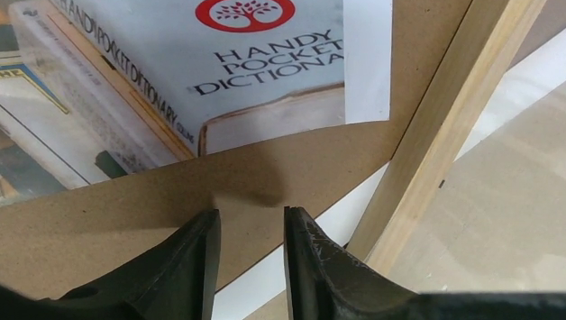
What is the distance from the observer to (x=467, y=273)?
9.12 inches

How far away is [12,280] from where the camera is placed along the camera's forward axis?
13.7 centimetres

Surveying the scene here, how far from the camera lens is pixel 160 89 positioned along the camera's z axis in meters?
0.12

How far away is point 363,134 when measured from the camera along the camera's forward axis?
0.502 ft

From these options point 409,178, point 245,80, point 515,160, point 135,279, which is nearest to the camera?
point 135,279

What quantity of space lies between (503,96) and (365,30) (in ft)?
0.26

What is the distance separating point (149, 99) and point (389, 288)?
88 mm

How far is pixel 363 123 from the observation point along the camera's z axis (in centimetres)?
15.0

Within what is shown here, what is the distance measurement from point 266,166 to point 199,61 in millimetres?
47

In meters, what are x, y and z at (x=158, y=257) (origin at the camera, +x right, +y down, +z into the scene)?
(-0.030, 0.023, 0.093)

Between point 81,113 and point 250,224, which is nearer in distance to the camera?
point 81,113

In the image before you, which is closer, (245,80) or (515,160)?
(245,80)

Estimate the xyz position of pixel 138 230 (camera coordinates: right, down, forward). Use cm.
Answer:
(-5.4, 2.6, 14.3)

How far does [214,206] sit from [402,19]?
9.6cm

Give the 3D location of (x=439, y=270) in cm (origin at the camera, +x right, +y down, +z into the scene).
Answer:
(8.8, 6.2, 22.1)

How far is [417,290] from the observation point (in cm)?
22.5

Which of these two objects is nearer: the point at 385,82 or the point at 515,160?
the point at 385,82

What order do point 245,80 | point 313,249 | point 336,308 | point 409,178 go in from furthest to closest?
point 409,178 → point 245,80 → point 313,249 → point 336,308

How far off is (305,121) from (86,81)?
73 millimetres

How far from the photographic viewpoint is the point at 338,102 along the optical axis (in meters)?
0.14

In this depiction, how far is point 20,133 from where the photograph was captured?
11.2 cm

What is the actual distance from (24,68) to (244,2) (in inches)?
2.55

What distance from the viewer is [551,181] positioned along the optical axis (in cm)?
21.2
